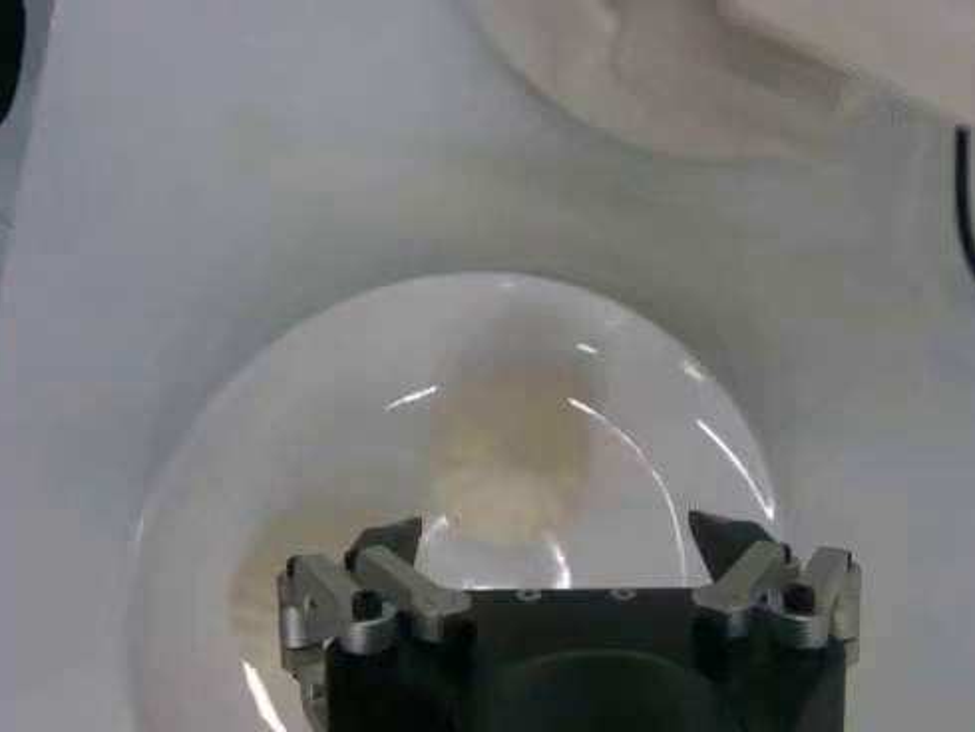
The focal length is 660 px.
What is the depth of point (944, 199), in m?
0.392
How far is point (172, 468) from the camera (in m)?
0.279
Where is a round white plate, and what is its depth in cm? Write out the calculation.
Position in the image: (301, 464)
Opposite edges: (136, 584), (707, 374)
Size in the image = √((707 − 136)² + (584 − 374)²) = 608 px
True size ≈ 28.1 cm
Depth = focal length × true size ÷ size in the image = 660 × 28.1 ÷ 608 = 30.5 cm
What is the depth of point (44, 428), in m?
0.284
